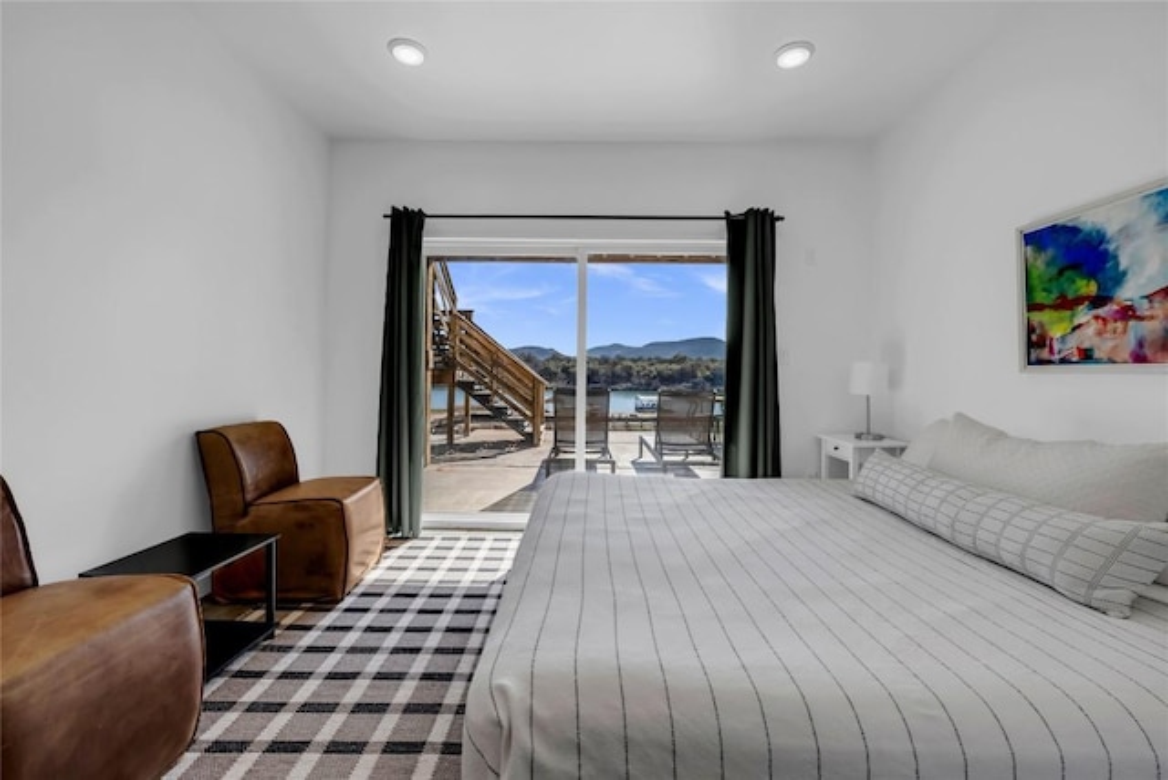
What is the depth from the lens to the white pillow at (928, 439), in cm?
218.6
